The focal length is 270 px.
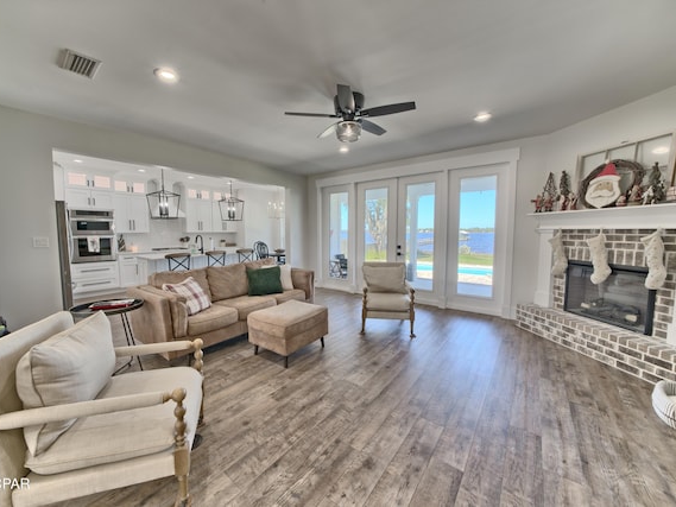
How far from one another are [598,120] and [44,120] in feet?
20.7

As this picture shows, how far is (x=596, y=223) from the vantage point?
334cm

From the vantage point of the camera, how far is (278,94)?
261 cm

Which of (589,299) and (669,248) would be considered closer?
(669,248)

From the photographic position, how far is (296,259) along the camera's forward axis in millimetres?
6306

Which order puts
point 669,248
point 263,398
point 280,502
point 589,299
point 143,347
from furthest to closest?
point 589,299, point 669,248, point 263,398, point 143,347, point 280,502

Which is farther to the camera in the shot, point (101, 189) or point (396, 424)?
point (101, 189)

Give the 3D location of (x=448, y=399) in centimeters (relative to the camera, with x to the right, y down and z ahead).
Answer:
(88, 119, 227)

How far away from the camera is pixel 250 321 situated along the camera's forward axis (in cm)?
291

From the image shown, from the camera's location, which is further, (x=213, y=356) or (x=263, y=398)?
(x=213, y=356)

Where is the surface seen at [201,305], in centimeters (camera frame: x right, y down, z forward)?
(-157, 60, 304)

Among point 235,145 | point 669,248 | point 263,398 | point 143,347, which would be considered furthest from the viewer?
point 235,145

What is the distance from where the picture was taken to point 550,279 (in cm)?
387

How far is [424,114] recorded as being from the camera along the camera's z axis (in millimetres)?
3165

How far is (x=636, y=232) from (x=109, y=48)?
16.5 feet

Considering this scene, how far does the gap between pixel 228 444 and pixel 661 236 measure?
13.8 ft

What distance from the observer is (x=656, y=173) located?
2.82m

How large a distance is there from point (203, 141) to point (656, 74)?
4.91m

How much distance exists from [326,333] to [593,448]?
7.31 feet

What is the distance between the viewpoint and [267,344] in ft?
9.16

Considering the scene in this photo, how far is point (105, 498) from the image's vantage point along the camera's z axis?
1.35 meters

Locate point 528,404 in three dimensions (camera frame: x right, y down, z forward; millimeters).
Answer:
(1467, 1178, 2223)

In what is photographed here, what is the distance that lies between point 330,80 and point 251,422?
2.81m
